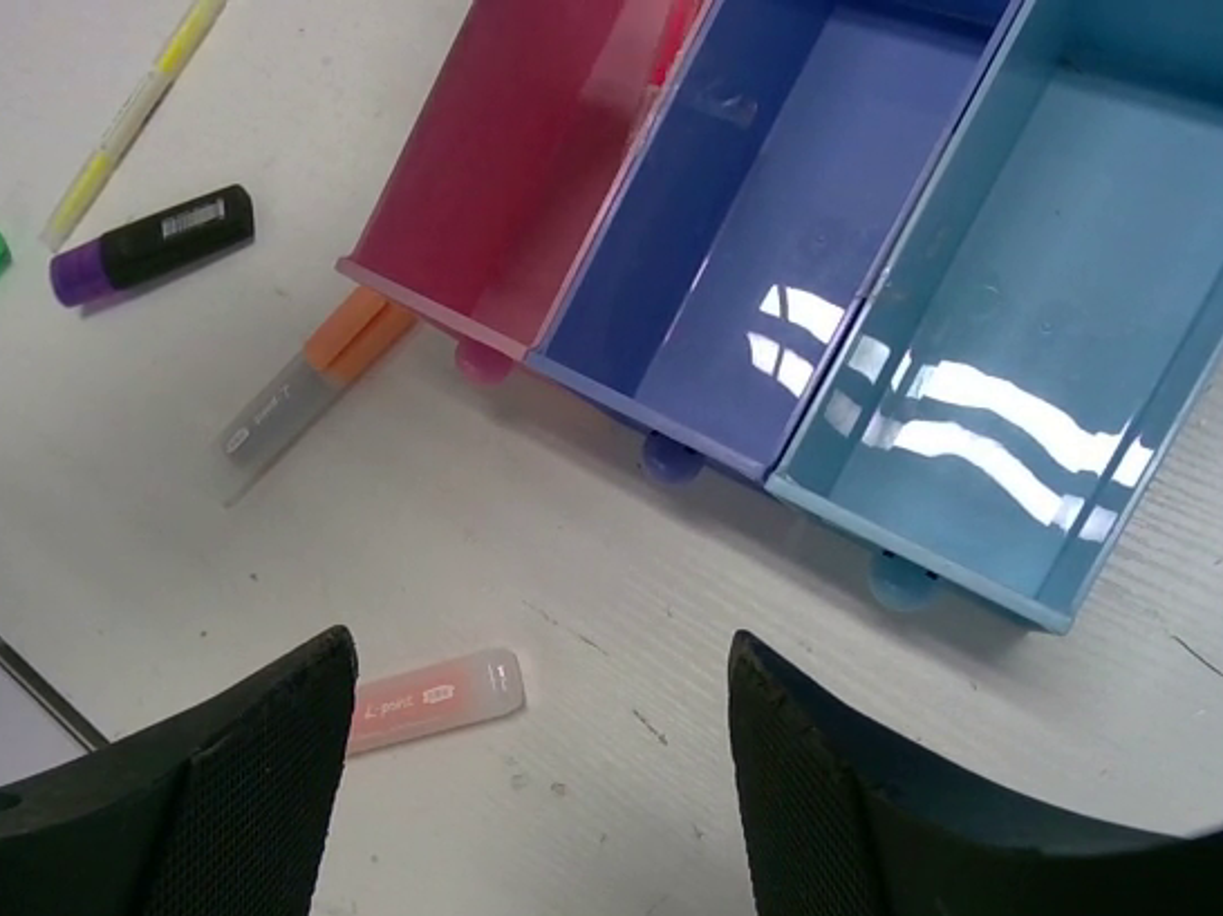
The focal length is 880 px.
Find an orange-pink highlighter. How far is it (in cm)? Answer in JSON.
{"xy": [464, 693], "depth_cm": 30.9}
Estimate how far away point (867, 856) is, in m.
0.078
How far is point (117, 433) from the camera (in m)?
0.400
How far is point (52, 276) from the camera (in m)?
0.404
